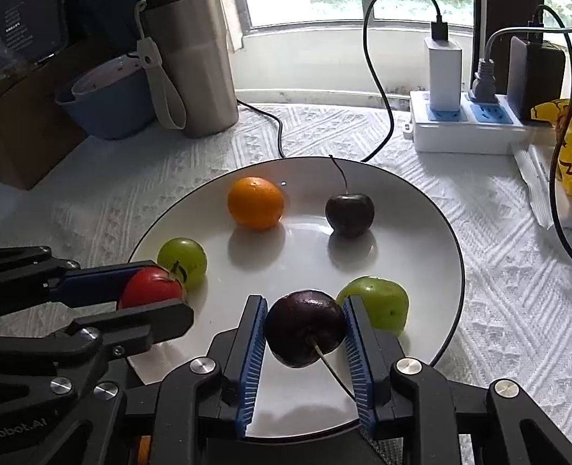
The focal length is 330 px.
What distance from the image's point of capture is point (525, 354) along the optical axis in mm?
121

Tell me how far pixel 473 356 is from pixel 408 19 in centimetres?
182.6

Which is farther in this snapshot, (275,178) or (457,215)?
(275,178)

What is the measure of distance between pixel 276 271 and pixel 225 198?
2.63 inches

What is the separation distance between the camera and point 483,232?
0.178 metres

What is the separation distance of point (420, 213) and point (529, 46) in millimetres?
168

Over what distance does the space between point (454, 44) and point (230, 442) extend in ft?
0.991

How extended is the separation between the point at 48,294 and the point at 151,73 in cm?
23.1

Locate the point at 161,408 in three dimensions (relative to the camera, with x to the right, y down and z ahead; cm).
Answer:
(-2.9, 4.1, 6.4)

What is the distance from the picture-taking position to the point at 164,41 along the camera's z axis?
24.8 centimetres

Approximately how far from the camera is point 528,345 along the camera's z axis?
0.123 m

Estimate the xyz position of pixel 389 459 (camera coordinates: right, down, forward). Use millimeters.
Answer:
(41, 95, 107)

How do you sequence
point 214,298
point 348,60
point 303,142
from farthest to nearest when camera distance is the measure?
point 348,60 > point 303,142 > point 214,298

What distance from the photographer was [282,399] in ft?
0.427

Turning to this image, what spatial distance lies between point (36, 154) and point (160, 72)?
23.5 centimetres

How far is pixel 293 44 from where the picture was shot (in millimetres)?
1610

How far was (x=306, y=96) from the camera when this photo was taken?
178.6 centimetres

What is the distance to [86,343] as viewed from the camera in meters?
0.094

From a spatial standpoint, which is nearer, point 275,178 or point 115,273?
point 115,273

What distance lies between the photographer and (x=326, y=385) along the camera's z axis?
0.428 ft

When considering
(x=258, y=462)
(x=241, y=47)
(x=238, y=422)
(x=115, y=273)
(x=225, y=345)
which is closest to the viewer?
(x=238, y=422)

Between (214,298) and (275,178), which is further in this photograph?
(275,178)

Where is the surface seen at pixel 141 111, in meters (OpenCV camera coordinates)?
(-0.177, -0.144, 0.352)
